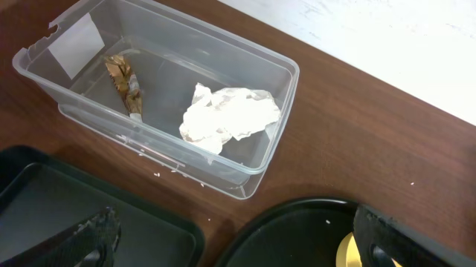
If someone said the camera shows the brownish-gold wrapper on the gripper's left, would you disagree or agree?

agree

To put the shallow black tray at (x=52, y=195) dead centre, is aiming the camera a bit more to the right the correct fix?

no

Would nudging the brownish-gold wrapper a little to the left in the camera's view make the gap between the brownish-gold wrapper and the gripper smaller or larger?

larger

